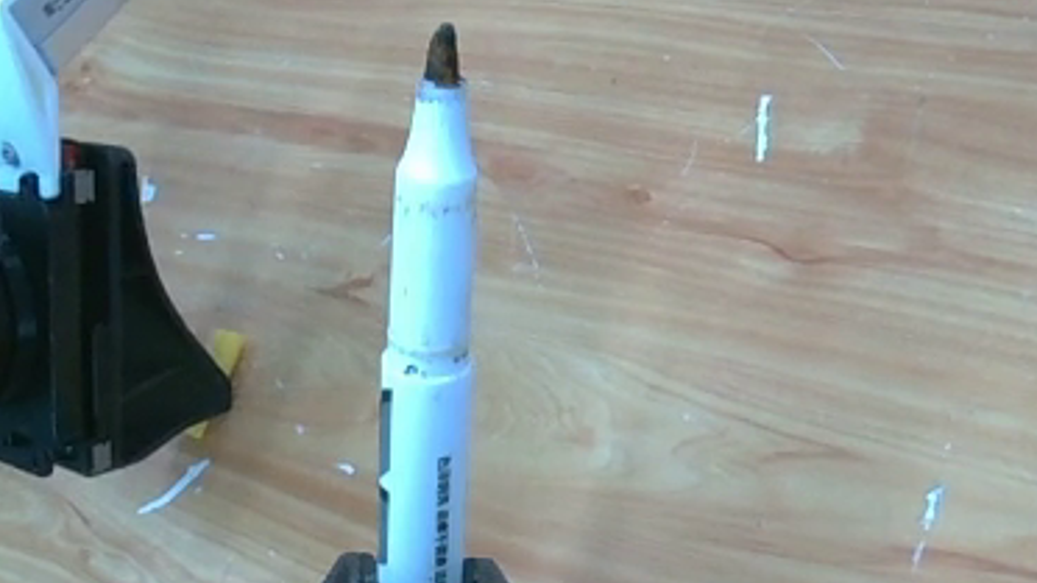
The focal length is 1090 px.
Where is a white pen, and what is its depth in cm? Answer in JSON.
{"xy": [427, 308], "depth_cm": 10.9}
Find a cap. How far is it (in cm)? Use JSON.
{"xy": [224, 358], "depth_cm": 42.0}
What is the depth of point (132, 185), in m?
0.322
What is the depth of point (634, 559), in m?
0.343
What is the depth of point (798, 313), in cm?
34.8
